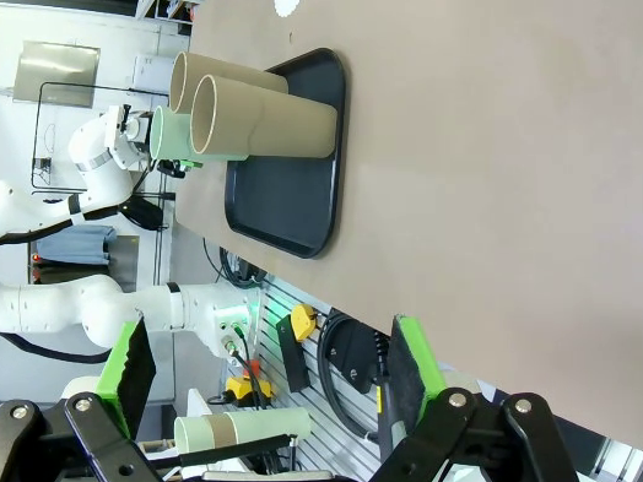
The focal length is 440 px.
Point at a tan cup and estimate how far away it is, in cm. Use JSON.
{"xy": [238, 119], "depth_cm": 44.4}
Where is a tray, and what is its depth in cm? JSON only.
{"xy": [281, 199], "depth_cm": 63.3}
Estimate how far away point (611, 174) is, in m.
0.23
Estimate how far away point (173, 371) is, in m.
4.72
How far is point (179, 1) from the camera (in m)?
3.13
